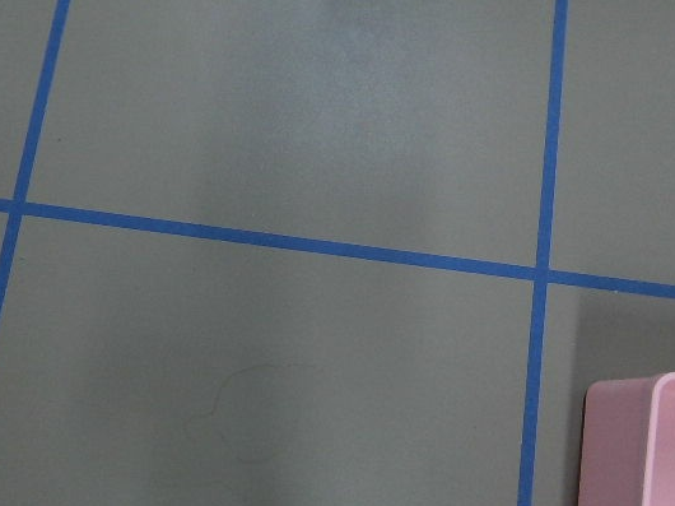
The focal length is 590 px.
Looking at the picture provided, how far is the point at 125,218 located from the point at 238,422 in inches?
6.89

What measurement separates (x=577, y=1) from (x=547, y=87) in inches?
3.11

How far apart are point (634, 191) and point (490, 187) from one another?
11.1cm

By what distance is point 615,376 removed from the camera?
43.9 centimetres

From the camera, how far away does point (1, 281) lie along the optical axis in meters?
0.43

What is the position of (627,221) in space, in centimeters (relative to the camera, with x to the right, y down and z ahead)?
(22.1, -2.4, 45.9)

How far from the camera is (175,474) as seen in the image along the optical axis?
414 millimetres

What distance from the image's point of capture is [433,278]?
1.462ft

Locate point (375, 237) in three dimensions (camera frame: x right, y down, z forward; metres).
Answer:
(0.028, -0.012, 0.449)

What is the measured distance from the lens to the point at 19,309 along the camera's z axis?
0.43 metres

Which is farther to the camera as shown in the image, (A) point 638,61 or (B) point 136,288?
(A) point 638,61

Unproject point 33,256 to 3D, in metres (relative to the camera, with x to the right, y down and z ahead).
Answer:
(-0.228, 0.003, 0.434)

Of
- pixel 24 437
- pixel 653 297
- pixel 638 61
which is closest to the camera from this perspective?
pixel 24 437

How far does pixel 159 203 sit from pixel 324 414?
0.659ft

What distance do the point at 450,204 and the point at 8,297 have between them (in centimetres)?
33.9

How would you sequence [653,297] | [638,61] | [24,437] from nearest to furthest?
[24,437] < [653,297] < [638,61]

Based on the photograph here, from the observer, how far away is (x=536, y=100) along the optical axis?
472mm

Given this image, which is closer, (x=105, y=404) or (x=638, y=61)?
(x=105, y=404)

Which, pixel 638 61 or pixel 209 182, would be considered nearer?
pixel 209 182

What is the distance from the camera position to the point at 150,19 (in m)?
0.47

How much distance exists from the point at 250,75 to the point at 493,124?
19.5 cm

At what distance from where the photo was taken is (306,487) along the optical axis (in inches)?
16.41

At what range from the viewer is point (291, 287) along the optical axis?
17.31 inches
